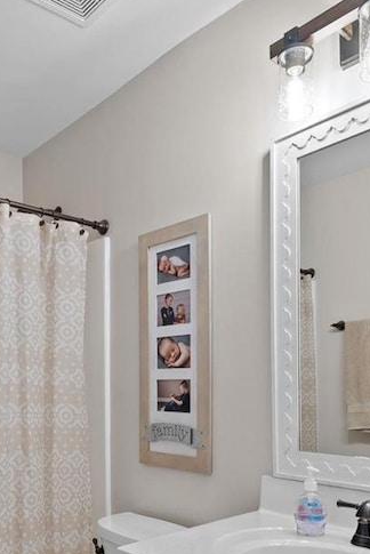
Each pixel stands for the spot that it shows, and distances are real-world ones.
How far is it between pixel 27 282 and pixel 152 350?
56 centimetres

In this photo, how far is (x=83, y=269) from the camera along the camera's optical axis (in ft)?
7.38

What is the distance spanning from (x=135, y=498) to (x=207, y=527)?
70 centimetres

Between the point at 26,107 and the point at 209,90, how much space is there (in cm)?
92

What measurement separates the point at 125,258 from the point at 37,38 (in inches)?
32.3

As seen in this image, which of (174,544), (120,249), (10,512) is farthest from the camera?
(120,249)

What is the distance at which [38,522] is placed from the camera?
6.23 feet

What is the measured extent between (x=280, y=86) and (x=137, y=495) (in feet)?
4.77

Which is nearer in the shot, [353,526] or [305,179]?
[353,526]

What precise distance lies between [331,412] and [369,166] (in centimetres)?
64

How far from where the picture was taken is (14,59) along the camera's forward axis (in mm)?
2082

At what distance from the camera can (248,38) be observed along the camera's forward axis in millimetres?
1823

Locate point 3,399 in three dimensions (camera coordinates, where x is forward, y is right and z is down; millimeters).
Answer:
(1899, -668, 451)

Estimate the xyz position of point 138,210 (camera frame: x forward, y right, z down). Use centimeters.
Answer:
(214, -18, -24)

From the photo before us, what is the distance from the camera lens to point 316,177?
1.57 m

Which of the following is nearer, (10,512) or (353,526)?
(353,526)

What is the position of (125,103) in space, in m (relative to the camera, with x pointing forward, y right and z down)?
(2.27, -0.25, -0.68)

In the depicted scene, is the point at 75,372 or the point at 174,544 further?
the point at 75,372

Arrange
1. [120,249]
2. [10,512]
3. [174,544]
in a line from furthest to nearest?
[120,249] > [10,512] > [174,544]

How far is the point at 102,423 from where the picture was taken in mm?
2159

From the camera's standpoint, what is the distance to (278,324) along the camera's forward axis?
5.14ft

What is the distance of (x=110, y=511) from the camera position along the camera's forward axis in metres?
2.07

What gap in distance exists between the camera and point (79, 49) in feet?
6.72
